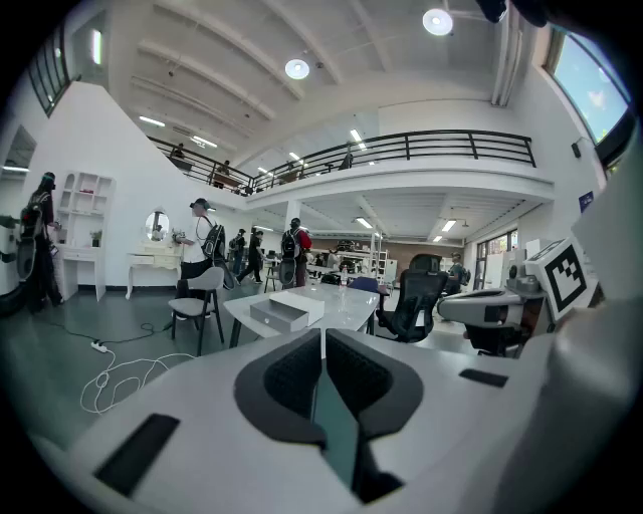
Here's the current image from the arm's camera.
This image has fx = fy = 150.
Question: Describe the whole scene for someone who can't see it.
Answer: A wide fisheye view shows a large, bright indoor space with white walls, a high ceiling and a railed upper level. Several people stand in the background, some wearing gear on their backs, near tables, chairs and a white vanity with a mirror. Dark gripper jaws are in the foreground, and a black-and-white square marker is on the right.

Question: Estimate how far from the lens the surface at [198, 204] is. A rough figure will do. Reply in plain English.
Answer: The camera is 1.6 metres from the surface at [198, 204].

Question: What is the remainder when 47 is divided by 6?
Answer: The remainder is 5, because 6 times 7 is 42 and 47 minus 42 is 5.

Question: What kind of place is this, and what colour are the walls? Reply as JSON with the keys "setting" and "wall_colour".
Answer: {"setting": "large indoor workspace with an upper level", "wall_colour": "white"}

Question: From where this photo was taken, how far away is the surface at [383, 145]? A rough figure will do. Reply in plain English.
Answer: 2.6 metres.

Question: Camera-to-box @ [290, 309] range? A rough figure will do. Reply in plain English.
Answer: Maybe 0.7 metres.

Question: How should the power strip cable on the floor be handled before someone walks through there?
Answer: Unplug it if it isn't needed, then coil the loose white cable and move it out of the walkway.

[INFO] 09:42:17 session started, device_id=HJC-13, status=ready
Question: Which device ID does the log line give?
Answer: The log line gives the device ID HJC-13.

